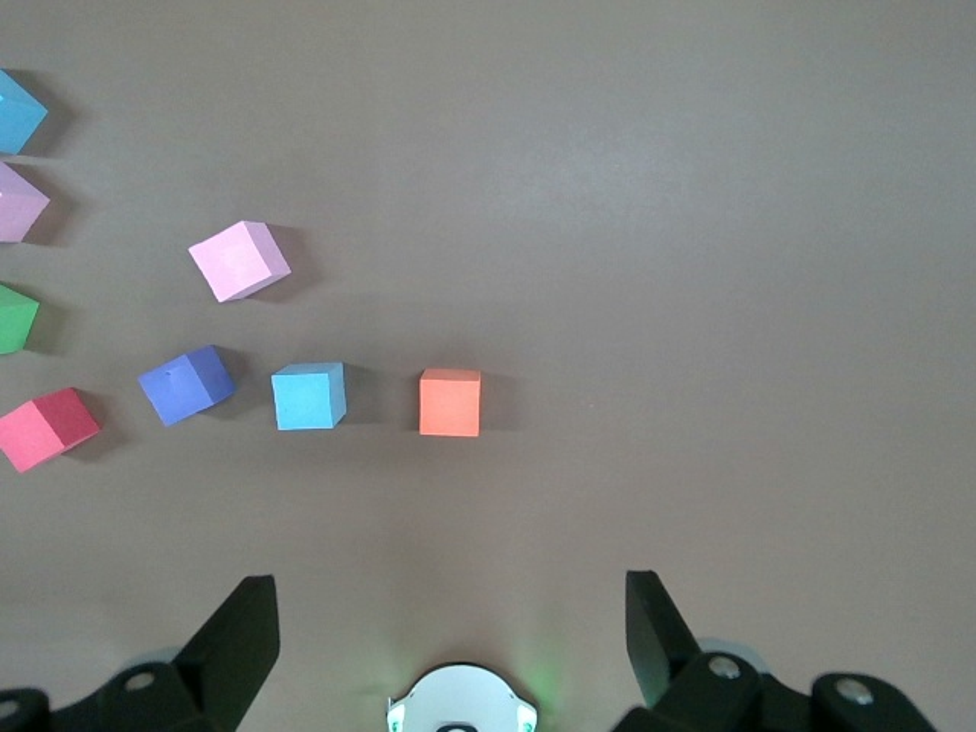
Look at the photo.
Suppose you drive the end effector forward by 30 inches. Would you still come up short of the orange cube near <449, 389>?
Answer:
Nope.
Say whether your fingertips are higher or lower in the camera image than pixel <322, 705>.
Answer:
Higher.
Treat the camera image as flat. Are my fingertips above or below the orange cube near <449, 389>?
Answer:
Below.
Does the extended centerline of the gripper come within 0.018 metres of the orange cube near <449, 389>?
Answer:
Nope.
